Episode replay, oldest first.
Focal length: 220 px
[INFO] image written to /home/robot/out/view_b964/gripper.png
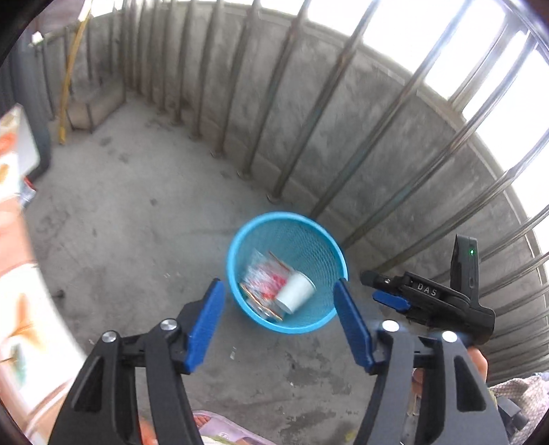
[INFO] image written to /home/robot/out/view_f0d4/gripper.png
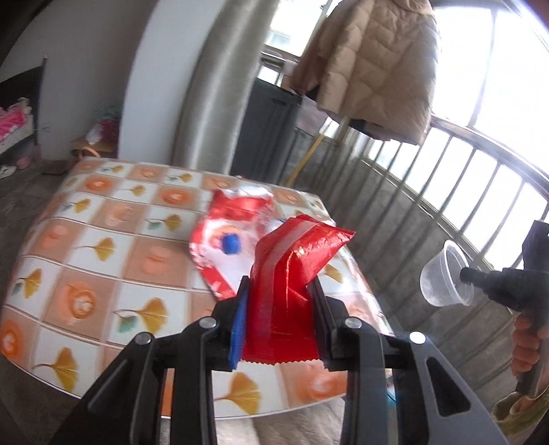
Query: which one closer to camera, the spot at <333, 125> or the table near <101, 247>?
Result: the table near <101, 247>
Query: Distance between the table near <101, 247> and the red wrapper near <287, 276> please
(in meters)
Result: around 0.305 m
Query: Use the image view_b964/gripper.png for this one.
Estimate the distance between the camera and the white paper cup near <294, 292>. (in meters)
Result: around 0.486 m
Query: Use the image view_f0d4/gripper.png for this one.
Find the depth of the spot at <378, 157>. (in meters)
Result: around 1.218 m
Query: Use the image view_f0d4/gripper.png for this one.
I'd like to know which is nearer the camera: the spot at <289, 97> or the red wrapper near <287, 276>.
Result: the red wrapper near <287, 276>
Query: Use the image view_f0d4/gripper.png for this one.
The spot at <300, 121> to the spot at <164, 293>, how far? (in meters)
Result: around 1.336 m
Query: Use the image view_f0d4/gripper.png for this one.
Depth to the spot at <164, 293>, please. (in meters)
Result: around 0.240 m
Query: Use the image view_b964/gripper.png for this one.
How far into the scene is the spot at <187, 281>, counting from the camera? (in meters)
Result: around 0.533 m
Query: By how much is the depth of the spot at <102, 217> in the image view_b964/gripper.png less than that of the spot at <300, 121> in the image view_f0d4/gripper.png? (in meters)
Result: 0.768 m
